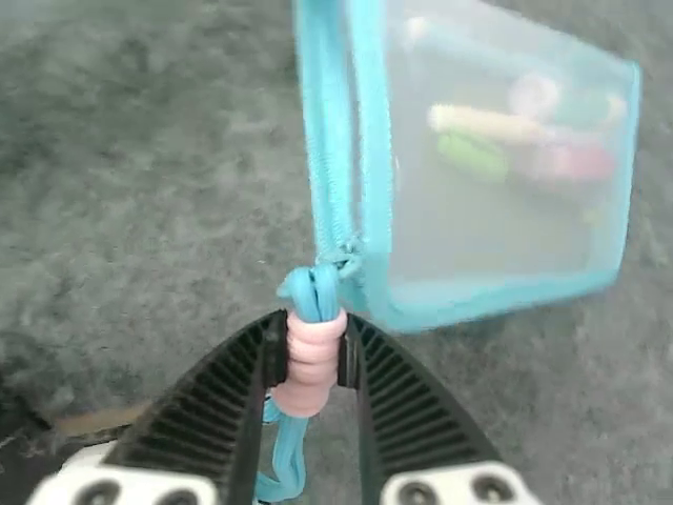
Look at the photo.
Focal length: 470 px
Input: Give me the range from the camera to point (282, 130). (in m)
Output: ~0.248 m
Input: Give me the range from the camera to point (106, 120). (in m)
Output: ~0.231 m
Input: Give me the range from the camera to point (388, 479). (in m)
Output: ~0.079 m
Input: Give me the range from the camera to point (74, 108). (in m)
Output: ~0.228 m
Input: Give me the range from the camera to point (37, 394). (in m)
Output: ~0.228 m
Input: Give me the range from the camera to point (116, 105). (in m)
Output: ~0.232 m
